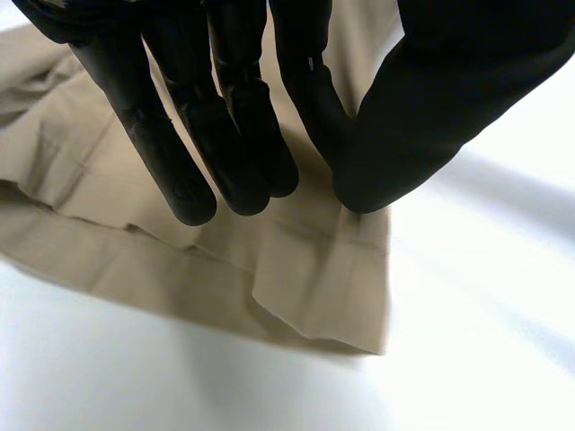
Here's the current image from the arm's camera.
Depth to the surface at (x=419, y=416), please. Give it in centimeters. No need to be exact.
approximately 27 centimeters
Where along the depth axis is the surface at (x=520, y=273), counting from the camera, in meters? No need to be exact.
approximately 0.30 meters
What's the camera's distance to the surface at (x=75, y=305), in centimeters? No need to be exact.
approximately 31 centimeters
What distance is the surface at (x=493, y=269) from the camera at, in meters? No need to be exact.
approximately 0.31 meters
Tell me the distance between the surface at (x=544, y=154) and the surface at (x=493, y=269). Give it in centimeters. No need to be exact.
approximately 13 centimeters
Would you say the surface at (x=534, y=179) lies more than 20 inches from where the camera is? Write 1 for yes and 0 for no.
0
